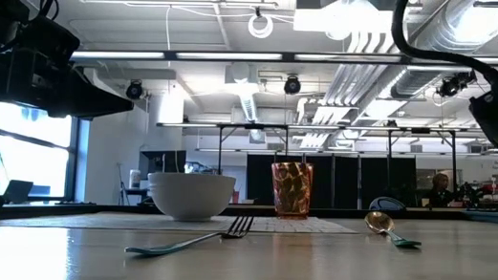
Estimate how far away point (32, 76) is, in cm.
32.2
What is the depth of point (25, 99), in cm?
31.8
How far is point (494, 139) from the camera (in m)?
0.239
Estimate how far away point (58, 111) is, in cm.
37.3
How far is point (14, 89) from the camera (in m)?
0.314
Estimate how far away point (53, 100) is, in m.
0.391
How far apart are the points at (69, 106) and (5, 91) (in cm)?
7.5
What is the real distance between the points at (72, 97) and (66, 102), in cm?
1.3
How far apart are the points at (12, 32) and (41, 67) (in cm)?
8.4
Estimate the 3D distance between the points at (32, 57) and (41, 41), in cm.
8.2
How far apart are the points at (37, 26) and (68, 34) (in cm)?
3.8
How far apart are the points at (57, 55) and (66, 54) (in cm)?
1.7
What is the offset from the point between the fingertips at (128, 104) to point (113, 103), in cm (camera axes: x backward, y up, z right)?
1.3, -0.2, -1.4
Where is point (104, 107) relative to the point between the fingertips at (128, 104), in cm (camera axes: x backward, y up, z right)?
1.7, -0.7, -2.3
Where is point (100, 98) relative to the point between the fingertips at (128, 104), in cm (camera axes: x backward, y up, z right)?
2.0, 0.3, -2.6
